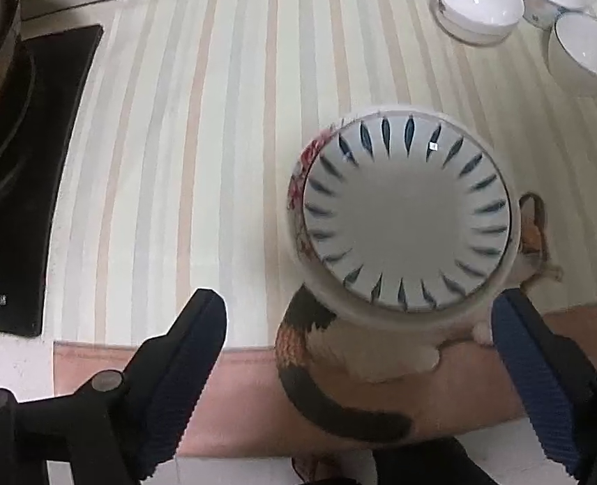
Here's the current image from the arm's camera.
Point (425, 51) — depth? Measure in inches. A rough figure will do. ~17 in
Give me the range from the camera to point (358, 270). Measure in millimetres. ~344 mm
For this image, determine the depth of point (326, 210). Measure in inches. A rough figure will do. ~14 in
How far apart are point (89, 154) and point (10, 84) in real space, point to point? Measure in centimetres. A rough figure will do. ~12 cm
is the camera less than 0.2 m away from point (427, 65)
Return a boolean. false
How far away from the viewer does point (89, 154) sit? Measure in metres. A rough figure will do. ~0.42 m
